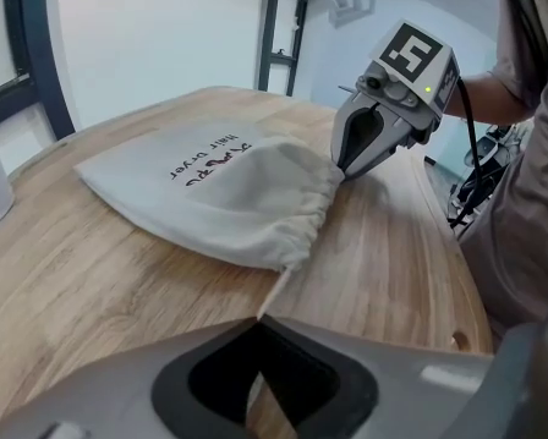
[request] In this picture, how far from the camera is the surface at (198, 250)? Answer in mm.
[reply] Roughly 129 millimeters.
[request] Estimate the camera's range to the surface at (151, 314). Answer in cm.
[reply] 9.4 centimeters.
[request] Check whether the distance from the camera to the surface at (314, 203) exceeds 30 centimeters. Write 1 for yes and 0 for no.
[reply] 0
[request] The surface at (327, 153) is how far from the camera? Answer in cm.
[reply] Maybe 30.1 centimeters.
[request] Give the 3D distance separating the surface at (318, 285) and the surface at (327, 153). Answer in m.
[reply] Straight line: 0.238 meters.
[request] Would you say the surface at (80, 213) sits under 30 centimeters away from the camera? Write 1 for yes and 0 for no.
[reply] 1
